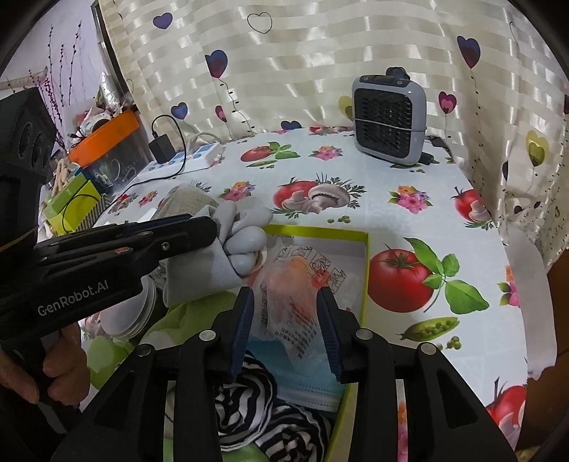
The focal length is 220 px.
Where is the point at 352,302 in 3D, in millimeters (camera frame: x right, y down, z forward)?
(50, 46, 147)

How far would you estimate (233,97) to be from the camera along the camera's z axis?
403 mm

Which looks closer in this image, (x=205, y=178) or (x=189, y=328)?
(x=189, y=328)

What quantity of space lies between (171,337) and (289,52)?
0.464m

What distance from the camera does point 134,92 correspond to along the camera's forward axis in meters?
0.408

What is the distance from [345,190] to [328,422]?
0.831 feet

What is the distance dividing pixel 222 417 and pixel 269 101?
0.505m

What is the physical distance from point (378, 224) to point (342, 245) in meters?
0.063

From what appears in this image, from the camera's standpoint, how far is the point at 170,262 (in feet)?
0.396

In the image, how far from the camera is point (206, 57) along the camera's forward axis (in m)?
0.321

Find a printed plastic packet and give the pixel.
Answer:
[302, 284]

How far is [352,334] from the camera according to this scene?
77 millimetres

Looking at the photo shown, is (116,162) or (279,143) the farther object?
(116,162)

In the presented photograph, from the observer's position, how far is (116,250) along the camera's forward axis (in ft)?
0.249

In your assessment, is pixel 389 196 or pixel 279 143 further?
pixel 279 143

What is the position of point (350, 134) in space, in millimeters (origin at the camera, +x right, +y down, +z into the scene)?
(135, -210, 392)

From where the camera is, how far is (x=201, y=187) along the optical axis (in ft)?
1.189

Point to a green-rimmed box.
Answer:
[364,269]

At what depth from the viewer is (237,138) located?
50.5 centimetres
